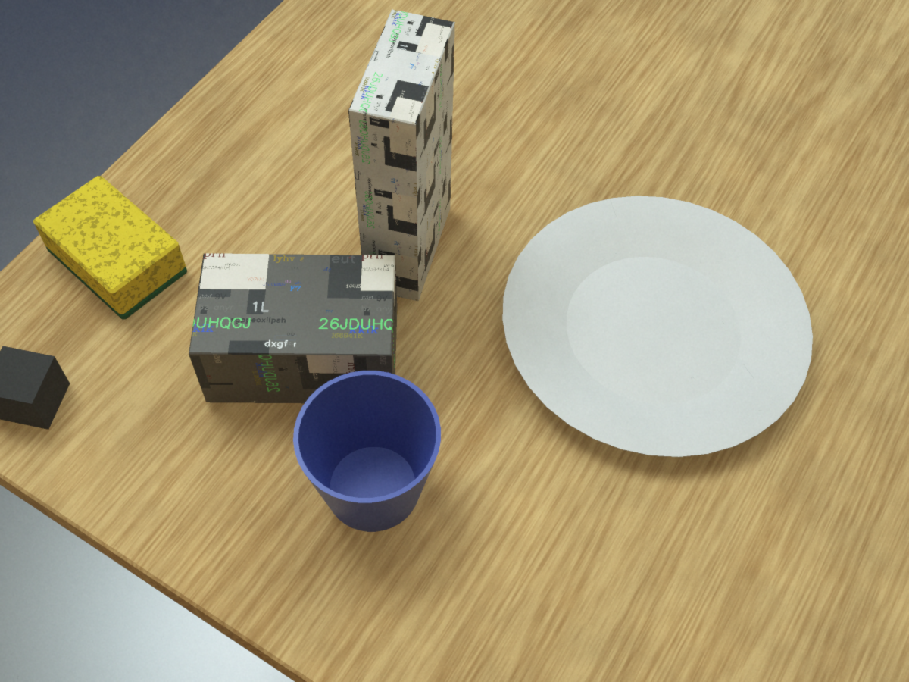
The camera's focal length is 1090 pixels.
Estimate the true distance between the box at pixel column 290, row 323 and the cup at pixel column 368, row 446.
around 0.099 m

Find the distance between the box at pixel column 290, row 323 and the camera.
around 0.711 m

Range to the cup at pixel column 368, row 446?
around 0.734 m

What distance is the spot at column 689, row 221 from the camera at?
around 0.828 m

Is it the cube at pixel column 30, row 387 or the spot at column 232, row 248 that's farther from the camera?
the spot at column 232, row 248

